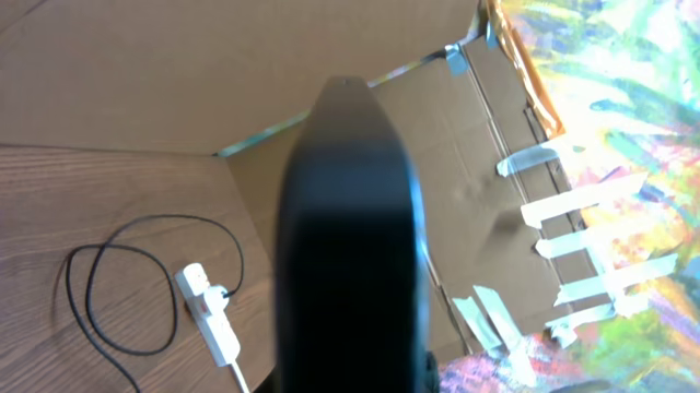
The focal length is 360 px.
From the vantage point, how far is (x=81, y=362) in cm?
45.9

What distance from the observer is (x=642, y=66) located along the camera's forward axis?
89.3 cm

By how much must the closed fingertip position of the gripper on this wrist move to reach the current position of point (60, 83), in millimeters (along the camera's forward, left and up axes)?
(323, 344, 169)

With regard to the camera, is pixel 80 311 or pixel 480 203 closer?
pixel 80 311

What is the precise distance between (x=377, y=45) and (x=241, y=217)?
0.60 metres

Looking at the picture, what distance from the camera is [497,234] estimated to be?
3.215 feet

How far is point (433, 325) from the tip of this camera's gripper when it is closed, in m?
1.02

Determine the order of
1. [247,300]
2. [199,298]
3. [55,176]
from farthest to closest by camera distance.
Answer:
[247,300] → [199,298] → [55,176]

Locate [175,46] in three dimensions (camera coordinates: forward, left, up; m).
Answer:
(0.450, 0.224, 0.193)

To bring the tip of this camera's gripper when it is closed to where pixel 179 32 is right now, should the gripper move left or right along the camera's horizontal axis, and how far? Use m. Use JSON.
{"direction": "left", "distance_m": 0.206}

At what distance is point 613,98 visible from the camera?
2.984ft

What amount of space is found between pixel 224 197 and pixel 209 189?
64mm

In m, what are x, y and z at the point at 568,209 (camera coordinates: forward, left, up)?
(0.948, -0.584, -0.033)

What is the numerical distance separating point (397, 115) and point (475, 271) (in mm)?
490

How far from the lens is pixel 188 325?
2.171 feet

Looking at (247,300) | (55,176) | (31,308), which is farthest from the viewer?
(247,300)

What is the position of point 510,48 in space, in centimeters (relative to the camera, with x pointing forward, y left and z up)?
(92.3, -41.7, 38.9)

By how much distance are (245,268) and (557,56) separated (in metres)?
0.98

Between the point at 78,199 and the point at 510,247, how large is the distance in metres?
0.98

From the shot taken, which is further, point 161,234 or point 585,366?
point 585,366

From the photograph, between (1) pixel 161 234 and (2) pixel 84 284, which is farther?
(1) pixel 161 234

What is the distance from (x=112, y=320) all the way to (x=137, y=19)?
42.2cm

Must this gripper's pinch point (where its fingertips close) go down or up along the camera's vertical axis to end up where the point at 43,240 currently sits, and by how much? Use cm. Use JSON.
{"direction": "down", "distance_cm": 2.6}

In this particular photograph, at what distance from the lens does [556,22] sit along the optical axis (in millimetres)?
909

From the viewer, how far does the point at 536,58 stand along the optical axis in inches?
36.41

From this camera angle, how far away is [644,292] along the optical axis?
0.94 meters

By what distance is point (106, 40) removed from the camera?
0.39m
